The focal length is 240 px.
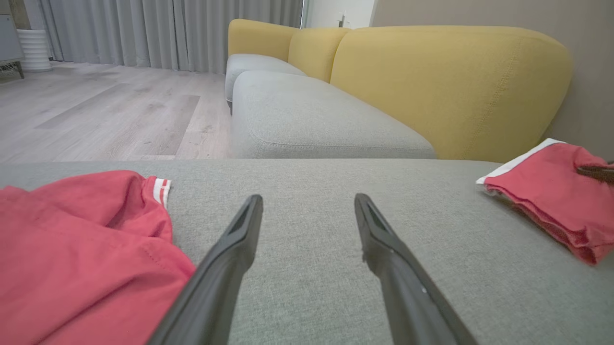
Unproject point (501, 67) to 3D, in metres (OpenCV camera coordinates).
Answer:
(0.494, -0.296, 0.572)

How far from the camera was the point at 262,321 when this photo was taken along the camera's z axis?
14.4cm

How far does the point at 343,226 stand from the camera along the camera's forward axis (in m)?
0.23

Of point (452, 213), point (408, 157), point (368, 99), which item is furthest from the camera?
point (368, 99)

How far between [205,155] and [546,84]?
123.9 centimetres

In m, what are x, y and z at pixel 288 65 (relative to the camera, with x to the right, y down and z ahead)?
(-0.152, -0.934, 1.844)

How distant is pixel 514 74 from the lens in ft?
1.85

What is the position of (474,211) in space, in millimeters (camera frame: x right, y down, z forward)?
(211, 35, 291)

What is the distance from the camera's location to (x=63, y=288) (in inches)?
4.16

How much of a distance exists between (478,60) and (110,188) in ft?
2.73

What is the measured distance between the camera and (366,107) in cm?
89.3

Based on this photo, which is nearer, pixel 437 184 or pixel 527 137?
pixel 437 184

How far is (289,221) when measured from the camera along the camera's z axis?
0.740ft

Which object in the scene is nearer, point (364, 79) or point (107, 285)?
point (107, 285)

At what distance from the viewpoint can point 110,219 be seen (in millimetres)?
178

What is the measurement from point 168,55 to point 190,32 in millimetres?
390

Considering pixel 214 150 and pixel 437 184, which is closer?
pixel 437 184

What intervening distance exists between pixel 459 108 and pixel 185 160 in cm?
72.1

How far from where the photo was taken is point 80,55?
255.8 centimetres

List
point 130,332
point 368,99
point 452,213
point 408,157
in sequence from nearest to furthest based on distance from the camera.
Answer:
point 130,332
point 452,213
point 408,157
point 368,99

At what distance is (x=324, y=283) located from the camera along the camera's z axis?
0.17 meters

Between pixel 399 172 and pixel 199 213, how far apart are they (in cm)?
29.5

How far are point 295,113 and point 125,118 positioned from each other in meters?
1.28
